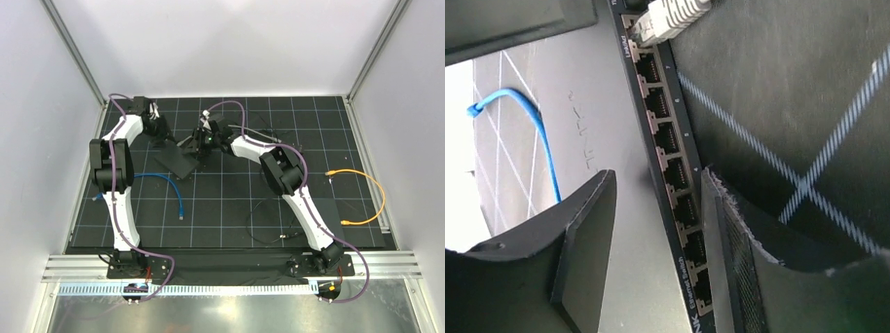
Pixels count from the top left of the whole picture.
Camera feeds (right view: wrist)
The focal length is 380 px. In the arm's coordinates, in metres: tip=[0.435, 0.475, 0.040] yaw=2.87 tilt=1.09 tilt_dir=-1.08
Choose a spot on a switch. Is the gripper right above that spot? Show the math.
Switch: at (629, 152)
Spot straight below the gripper: (657, 179)
Error right in the picture ≈ -0.004 m
Error up in the picture ≈ 0.010 m
Picture right, in the arm's axes = (cos(yaw), sin(yaw)) = (cos(2.87), sin(2.87)) = (-0.963, 0.268)
Picture up, in the arm's axes = (-sin(yaw), cos(yaw)) = (-0.268, -0.963)
Move = error right * picture right + error up * picture up = -0.004 * (-0.963, 0.268) + 0.010 * (-0.268, -0.963) = (0.001, -0.011) m
New position = tip + move = (0.435, 0.475) + (0.001, -0.011) = (0.436, 0.464) m
Length of the move = sqrt(0.001^2 + (-0.011)^2) = 0.011 m
Lined up (within 0.02 m)? 0.011 < 0.02, so yes
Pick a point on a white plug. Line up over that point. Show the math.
White plug: at (668, 15)
Spot straight below the gripper: (657, 179)
Error right in the picture ≈ 0.007 m
Error up in the picture ≈ 0.061 m
Picture right, in the arm's axes = (cos(yaw), sin(yaw)) = (cos(2.87), sin(2.87)) = (-0.963, 0.268)
Picture up, in the arm's axes = (-sin(yaw), cos(yaw)) = (-0.268, -0.963)
Move = error right * picture right + error up * picture up = 0.007 * (-0.963, 0.268) + 0.061 * (-0.268, -0.963) = (-0.023, -0.057) m
New position = tip + move = (0.435, 0.475) + (-0.023, -0.057) = (0.412, 0.418) m
Length of the move = sqrt((-0.023)^2 + (-0.057)^2) = 0.061 m
Lined up before the move (within 0.02 m)? 0.061 >= 0.02, so no
